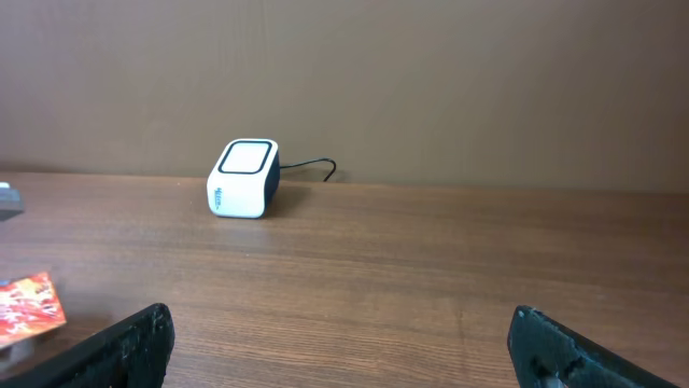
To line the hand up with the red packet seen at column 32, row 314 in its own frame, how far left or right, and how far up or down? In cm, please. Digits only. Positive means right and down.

(-28, 16)

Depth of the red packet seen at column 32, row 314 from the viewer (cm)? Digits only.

31

